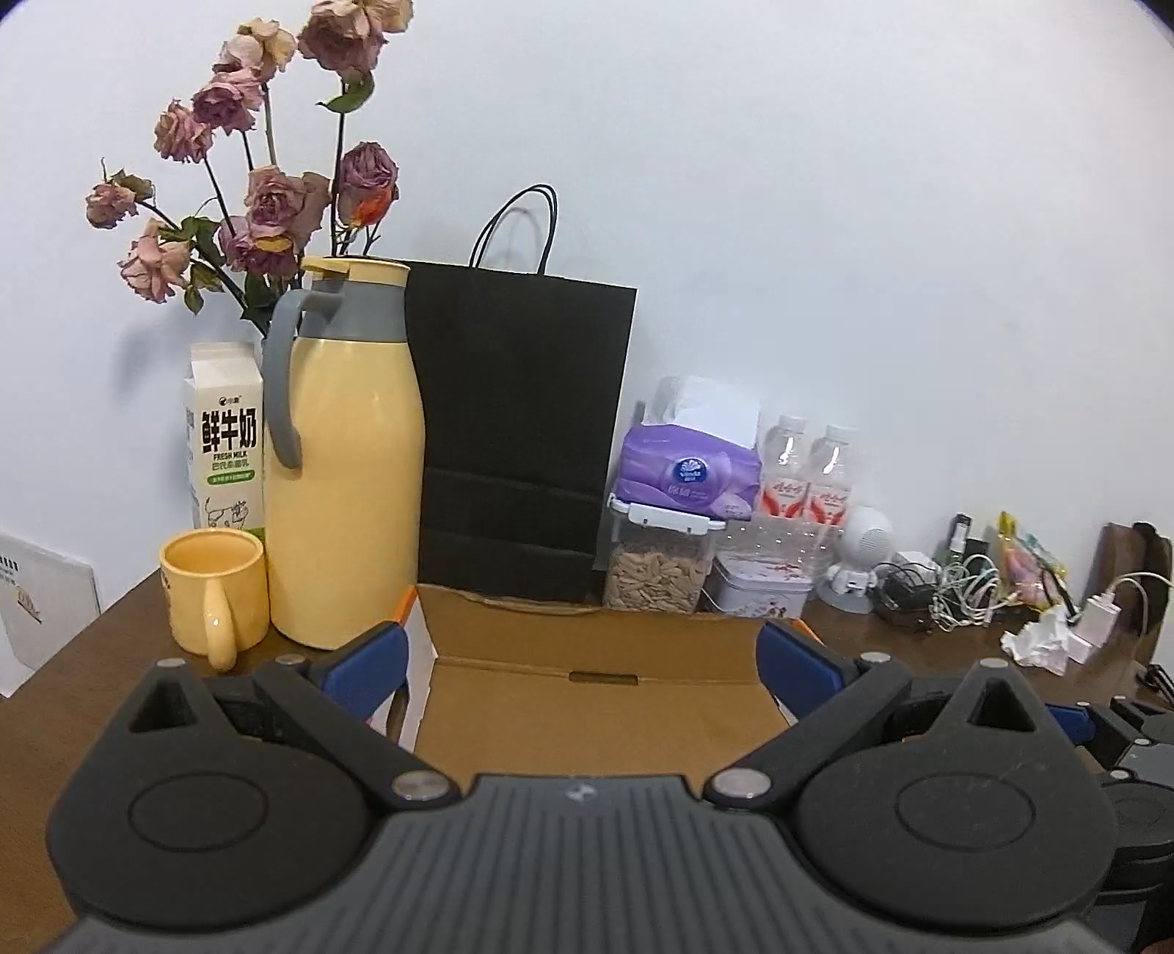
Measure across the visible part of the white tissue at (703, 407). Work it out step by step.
True size ≈ 11.7 cm
Opposite edges: (653, 396), (758, 420)
Size in pixels = √((758 − 653)² + (420 − 396)²) = 108 px
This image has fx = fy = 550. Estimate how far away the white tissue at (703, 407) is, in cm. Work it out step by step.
Depth = focal length × true size / size in pixels = 550 × 11.7 / 108 = 59.6 cm
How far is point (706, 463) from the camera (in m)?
0.511
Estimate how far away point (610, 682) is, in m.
0.444
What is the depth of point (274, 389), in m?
0.320
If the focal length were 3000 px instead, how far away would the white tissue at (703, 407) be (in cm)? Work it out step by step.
Depth = focal length × true size / size in pixels = 3000 × 11.7 / 108 = 325.0 cm
